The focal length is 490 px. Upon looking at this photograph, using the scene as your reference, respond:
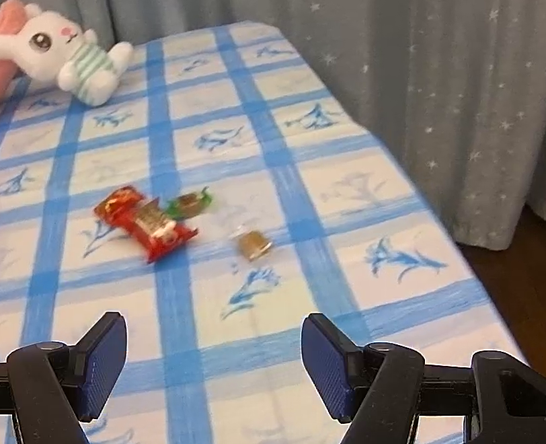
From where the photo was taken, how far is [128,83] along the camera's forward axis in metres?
0.704

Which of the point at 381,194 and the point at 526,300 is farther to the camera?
the point at 526,300

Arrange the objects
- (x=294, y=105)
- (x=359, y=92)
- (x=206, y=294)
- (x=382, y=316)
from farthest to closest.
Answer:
(x=359, y=92)
(x=294, y=105)
(x=206, y=294)
(x=382, y=316)

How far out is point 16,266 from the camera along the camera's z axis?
0.425 m

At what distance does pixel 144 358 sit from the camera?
0.343m

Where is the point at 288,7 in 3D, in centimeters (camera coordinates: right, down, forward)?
(3.8, -41.5, 91.9)

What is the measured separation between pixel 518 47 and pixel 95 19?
91.1cm

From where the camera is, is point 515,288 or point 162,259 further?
point 515,288

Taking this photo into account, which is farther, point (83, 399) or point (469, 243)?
point (469, 243)

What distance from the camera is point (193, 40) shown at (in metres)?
0.808

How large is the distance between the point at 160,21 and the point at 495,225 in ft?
3.414

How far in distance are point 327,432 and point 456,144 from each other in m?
1.101

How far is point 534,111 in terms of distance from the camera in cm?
109.2

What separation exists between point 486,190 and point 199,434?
3.904ft

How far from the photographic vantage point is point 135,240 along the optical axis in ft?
1.449

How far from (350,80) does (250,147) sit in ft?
1.835

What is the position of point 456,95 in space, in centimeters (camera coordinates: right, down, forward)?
(45.7, -30.3, 115.7)

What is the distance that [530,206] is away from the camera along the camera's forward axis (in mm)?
1513

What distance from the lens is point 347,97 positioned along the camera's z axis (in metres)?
1.035

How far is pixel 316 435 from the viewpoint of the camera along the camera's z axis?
289mm

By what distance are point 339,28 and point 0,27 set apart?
25.00 inches

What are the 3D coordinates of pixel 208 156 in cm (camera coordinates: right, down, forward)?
(-6.7, -6.9, 52.6)

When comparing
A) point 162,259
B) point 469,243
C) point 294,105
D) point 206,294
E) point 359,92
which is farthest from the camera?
point 469,243
